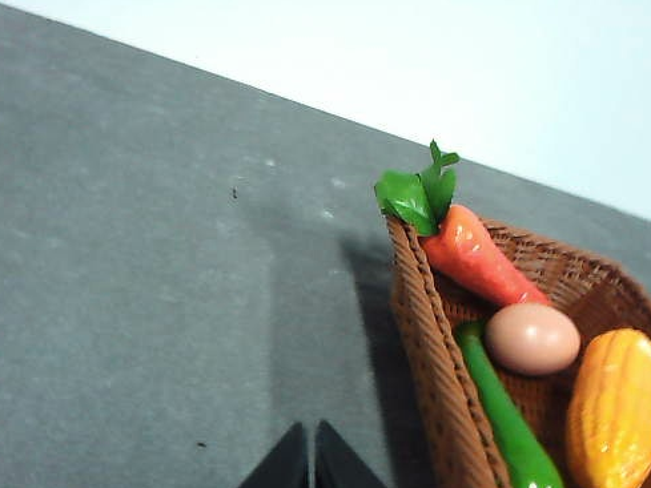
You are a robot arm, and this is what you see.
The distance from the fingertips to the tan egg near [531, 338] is 0.268 metres.
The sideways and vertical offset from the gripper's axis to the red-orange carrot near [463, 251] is 0.094 metres right and 0.037 metres down.
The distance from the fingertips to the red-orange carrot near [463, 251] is 0.278 metres.
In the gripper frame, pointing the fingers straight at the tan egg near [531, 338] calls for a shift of 0.129 metres right and 0.079 metres down.
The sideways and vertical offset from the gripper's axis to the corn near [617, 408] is 0.151 metres right and 0.090 metres down.
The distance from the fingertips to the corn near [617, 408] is 0.238 metres.
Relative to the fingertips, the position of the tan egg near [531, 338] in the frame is higher.
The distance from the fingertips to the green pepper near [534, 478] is 0.176 metres.
